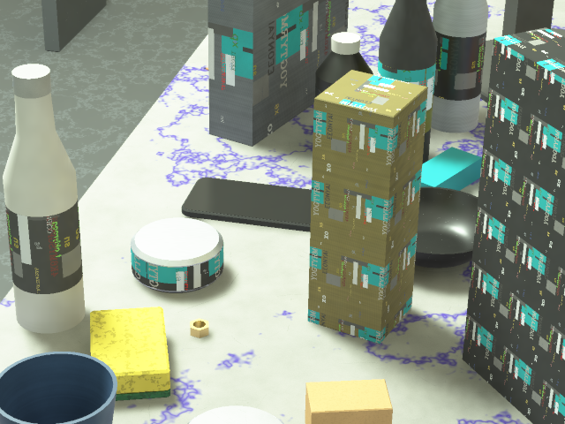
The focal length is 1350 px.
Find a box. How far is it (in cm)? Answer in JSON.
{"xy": [365, 203], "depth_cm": 109.4}
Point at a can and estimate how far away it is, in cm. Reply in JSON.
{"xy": [177, 255], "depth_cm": 120.6}
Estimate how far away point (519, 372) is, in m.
1.058
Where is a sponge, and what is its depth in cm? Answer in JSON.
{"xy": [133, 350], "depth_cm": 109.1}
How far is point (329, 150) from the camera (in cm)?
108.9
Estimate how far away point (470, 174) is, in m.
1.401
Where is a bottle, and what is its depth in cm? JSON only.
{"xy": [41, 212], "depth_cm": 110.0}
